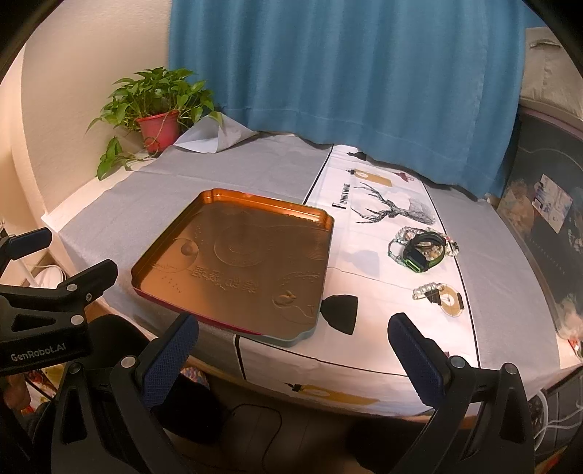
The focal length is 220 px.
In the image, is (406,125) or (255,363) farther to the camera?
(406,125)

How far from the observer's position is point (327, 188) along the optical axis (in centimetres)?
49.6

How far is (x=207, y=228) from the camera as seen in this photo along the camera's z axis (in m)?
0.354

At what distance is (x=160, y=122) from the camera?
51.6 centimetres

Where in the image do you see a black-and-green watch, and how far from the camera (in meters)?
(423, 250), 0.347 meters

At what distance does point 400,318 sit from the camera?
3.78 inches

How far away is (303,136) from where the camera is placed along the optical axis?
28.17 inches

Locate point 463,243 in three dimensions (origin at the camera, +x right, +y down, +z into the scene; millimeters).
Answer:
(389, -7, 402)

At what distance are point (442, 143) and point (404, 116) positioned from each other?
141mm

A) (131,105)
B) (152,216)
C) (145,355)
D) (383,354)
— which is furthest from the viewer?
(131,105)

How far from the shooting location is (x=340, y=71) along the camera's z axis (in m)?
0.520

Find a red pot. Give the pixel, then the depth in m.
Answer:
(160, 133), 0.545 m

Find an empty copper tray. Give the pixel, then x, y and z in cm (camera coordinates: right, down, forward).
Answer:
(236,255), at (-8.0, 1.3, 31.5)

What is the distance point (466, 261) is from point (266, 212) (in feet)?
1.356

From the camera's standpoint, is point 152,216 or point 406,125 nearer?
point 152,216

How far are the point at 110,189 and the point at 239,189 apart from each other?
38.3 centimetres

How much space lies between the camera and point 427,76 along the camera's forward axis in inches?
16.52

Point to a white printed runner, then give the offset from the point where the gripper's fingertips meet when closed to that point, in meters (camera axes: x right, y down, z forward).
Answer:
(379, 233), offset (0.158, -0.060, 0.259)

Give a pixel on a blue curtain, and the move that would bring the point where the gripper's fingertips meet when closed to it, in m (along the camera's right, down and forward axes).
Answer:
(346, 73), offset (0.168, -0.575, 0.401)

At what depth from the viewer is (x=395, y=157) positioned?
0.615 metres

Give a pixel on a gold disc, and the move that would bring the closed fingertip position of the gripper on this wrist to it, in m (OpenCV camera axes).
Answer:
(452, 307), offset (0.245, 0.057, 0.142)

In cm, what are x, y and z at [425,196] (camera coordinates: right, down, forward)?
(38.0, -14.4, 55.0)

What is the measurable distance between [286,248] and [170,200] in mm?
273
